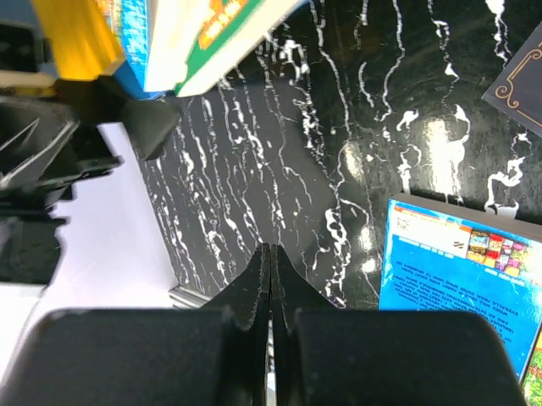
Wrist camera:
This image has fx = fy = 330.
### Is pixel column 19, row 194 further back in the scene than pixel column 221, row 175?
no

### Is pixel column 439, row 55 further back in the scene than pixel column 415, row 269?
no

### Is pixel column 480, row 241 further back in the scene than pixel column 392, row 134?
no

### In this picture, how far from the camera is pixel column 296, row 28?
roughly 339 millimetres

